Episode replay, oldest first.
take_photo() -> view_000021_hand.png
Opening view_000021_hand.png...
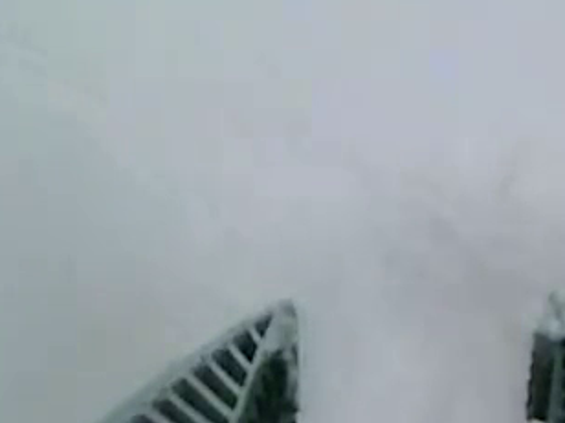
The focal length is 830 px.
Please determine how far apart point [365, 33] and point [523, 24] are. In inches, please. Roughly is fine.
2
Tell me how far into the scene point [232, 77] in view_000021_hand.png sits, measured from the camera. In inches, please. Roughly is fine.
10
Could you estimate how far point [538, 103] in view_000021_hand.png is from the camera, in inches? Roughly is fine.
9
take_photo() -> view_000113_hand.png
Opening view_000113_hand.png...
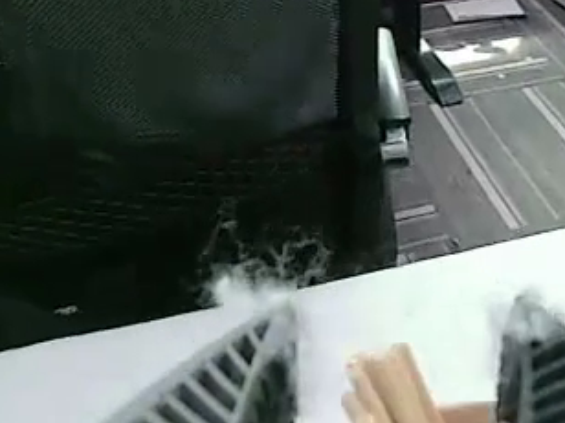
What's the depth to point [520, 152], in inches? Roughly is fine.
64
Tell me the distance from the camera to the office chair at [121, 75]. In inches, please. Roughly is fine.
27
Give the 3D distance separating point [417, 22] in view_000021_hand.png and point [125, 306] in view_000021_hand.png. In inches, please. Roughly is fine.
5
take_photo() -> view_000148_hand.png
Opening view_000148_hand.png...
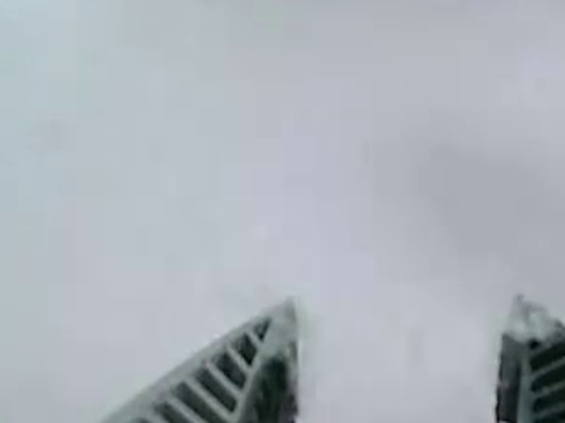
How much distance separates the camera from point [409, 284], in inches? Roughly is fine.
11
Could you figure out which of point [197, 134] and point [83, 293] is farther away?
point [197, 134]
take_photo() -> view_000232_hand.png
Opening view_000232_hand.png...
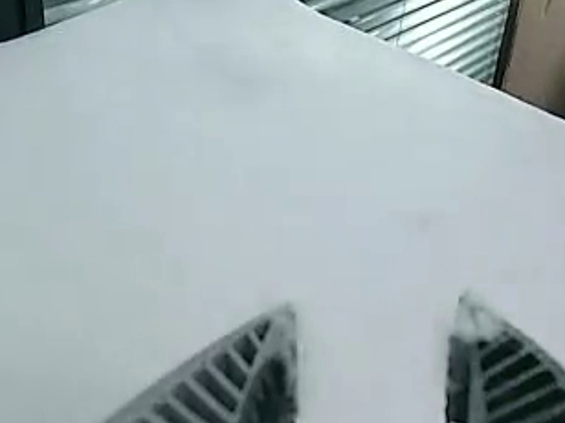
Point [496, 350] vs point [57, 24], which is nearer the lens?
point [496, 350]
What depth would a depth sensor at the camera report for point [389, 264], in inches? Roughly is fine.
14
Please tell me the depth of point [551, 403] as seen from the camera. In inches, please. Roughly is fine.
4
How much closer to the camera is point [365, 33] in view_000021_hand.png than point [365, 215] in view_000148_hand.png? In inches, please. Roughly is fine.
2
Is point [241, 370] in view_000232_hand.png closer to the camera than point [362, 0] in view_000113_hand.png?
Yes
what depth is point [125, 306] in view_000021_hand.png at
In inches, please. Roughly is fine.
9
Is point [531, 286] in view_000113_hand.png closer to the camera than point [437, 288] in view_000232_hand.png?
No
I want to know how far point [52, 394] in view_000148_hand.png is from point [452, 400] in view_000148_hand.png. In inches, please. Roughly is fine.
5
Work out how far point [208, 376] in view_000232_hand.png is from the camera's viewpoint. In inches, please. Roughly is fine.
5
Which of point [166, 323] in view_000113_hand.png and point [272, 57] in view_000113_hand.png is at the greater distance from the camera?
point [272, 57] in view_000113_hand.png
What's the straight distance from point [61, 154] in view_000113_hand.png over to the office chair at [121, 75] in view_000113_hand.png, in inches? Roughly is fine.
5
